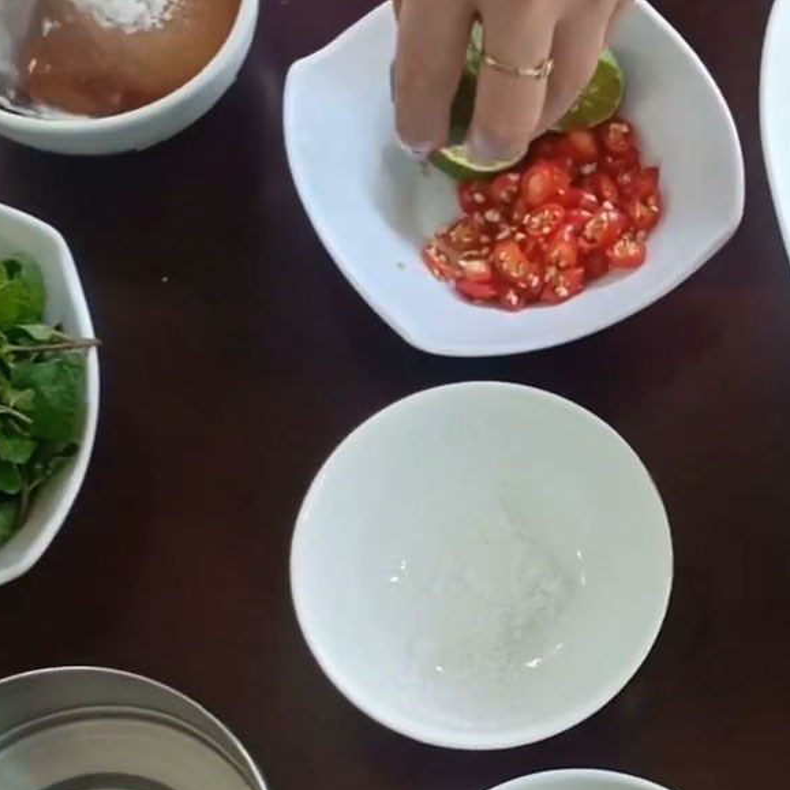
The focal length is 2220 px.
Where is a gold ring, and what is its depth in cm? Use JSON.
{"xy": [520, 70], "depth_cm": 60.5}
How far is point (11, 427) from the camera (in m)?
0.643
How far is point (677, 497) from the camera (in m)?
0.662
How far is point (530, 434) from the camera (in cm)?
67.0
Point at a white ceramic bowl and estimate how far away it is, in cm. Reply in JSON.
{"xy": [425, 201], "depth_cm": 71.0}
